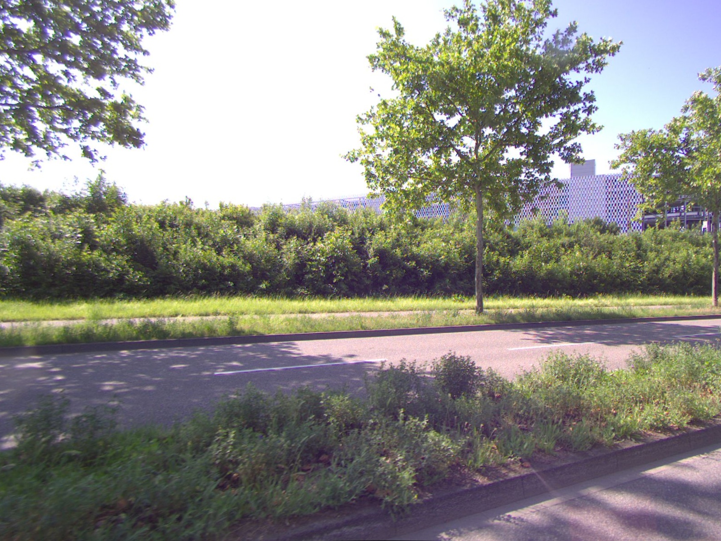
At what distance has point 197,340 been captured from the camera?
9.70 m

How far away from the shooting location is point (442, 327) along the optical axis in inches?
482

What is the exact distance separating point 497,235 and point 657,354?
27.5 metres

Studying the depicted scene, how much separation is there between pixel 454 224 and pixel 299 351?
93.7 ft

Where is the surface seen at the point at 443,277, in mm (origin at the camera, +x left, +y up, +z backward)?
(-5135, -444, -27240)

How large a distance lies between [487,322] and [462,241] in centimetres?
1738

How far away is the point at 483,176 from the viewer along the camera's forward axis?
49.3 ft

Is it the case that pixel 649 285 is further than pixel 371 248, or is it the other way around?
pixel 649 285

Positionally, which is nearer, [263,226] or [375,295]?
[375,295]

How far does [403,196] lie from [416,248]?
37.9 ft

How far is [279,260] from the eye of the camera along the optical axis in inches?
1021

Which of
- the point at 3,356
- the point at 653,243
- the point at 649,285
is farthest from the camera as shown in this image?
the point at 653,243

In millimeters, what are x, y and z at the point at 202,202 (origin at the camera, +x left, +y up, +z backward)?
(10435, 4327, -30250)

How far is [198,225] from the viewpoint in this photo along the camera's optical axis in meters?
26.8

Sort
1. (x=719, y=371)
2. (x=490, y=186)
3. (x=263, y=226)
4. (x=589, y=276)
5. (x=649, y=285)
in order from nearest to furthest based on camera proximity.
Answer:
(x=719, y=371)
(x=490, y=186)
(x=263, y=226)
(x=589, y=276)
(x=649, y=285)

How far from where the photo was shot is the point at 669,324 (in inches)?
541

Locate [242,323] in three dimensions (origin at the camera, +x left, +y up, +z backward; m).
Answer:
(3.30, -1.43, -12.63)

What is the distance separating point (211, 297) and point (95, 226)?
23.7ft

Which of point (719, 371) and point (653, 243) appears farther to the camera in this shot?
point (653, 243)

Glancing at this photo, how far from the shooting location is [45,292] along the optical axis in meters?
18.9

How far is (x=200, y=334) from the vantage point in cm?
974

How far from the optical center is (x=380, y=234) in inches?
1109

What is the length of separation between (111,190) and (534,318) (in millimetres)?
23578
